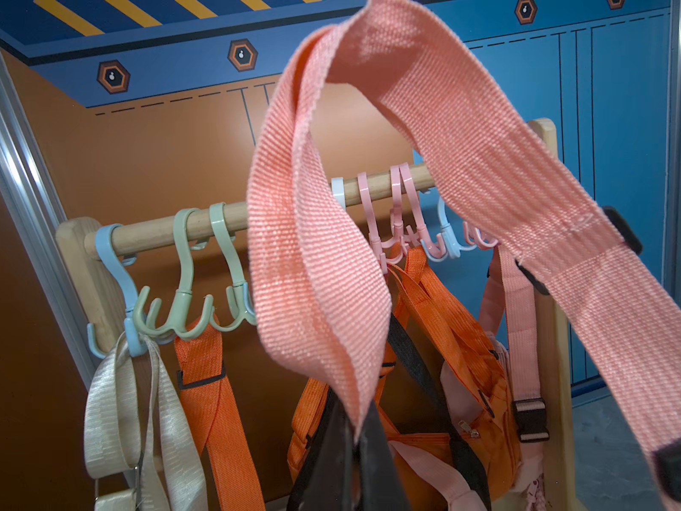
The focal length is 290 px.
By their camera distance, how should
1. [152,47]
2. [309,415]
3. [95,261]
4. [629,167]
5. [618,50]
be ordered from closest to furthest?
[95,261] < [309,415] < [152,47] < [618,50] < [629,167]

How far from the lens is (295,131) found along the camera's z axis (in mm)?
81

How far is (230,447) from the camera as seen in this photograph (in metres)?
0.32

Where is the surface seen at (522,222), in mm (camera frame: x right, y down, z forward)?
(85, -15, 128)

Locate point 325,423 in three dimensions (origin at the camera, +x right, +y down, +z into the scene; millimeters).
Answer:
(-17, 188, 346)

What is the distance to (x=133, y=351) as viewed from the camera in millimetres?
282

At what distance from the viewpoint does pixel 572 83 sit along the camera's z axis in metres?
0.53

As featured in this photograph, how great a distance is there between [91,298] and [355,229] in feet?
1.06

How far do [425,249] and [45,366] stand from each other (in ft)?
1.95

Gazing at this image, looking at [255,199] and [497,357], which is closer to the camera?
[255,199]

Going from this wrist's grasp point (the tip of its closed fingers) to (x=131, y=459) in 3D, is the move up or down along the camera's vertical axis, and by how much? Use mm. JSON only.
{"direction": "down", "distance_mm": 123}

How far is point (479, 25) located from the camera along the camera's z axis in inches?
19.43

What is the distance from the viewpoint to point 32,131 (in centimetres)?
45.7

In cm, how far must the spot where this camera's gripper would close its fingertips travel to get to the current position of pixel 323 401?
28.7

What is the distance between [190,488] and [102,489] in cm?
7.1

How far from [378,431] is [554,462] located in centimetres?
52.1

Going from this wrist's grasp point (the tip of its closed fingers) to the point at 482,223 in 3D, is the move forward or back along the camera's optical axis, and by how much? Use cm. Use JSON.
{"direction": "forward", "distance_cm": 4.2}

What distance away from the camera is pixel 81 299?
29.8 cm

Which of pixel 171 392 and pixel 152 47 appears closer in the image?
pixel 171 392

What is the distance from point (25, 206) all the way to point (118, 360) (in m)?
0.34

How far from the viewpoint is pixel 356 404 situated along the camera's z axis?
8.1cm

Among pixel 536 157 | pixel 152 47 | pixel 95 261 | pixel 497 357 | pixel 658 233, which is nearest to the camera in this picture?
pixel 536 157

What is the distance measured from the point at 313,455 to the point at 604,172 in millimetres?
751

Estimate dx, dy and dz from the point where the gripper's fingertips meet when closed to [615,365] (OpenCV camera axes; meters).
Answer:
(0.112, -0.005, 0.020)

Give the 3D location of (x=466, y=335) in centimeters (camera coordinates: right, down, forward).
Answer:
(17.9, 10.5, 39.6)

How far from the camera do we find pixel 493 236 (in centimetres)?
14.1

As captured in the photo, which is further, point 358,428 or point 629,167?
point 629,167
